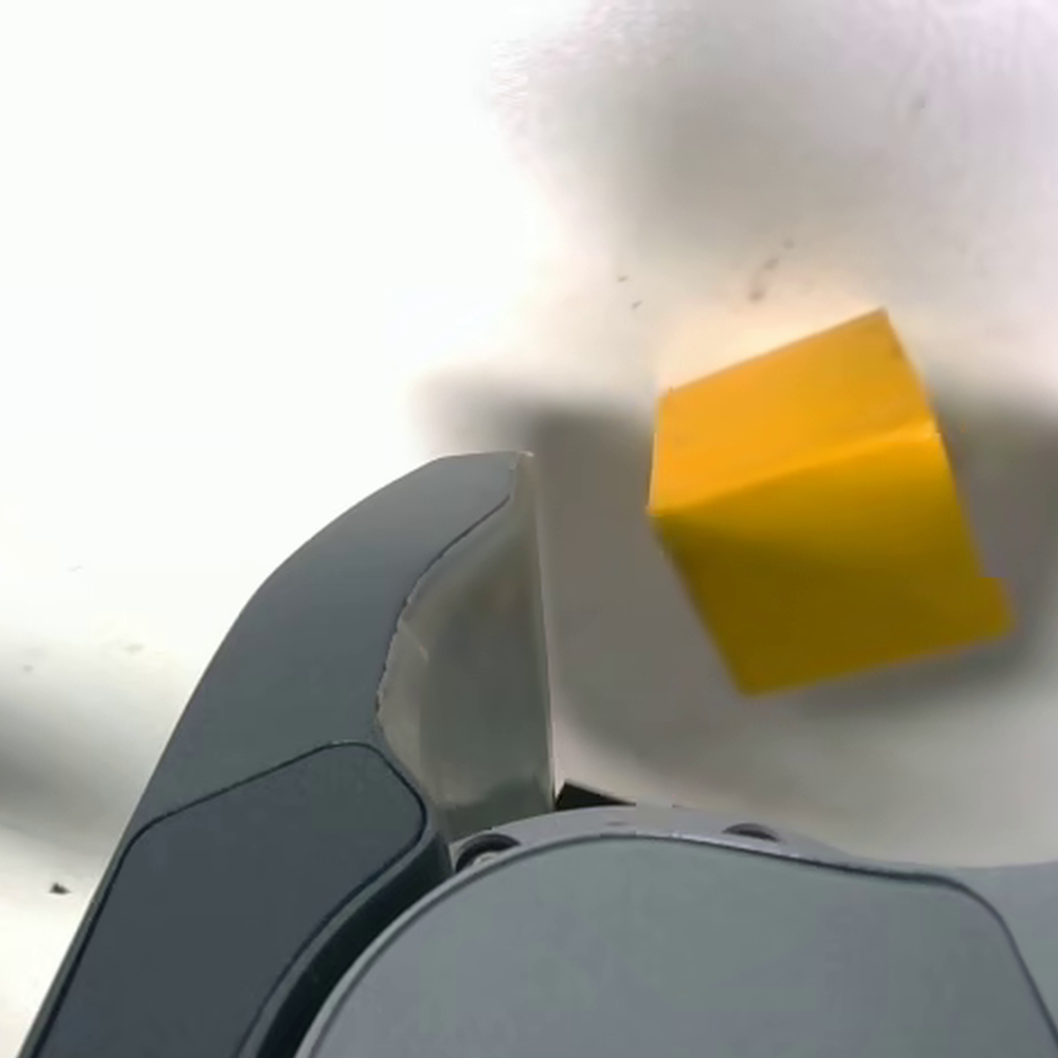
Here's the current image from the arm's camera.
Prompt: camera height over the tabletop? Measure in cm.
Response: The camera is at 14.8 cm.

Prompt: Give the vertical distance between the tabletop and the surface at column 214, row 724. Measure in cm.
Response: It's 9.9 cm up.

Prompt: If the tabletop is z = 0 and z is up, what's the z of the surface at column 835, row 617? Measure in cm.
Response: It's 4.4 cm up.

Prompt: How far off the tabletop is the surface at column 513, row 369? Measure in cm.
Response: Its height is 0.0 cm.

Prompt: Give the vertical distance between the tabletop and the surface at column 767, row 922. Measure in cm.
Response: It's 11.5 cm up.

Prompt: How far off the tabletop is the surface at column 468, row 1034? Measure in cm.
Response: Its height is 12.4 cm.

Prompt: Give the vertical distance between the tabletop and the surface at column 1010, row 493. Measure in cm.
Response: It's 0.0 cm up.

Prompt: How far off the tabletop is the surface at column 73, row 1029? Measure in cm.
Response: It's 12.5 cm up.

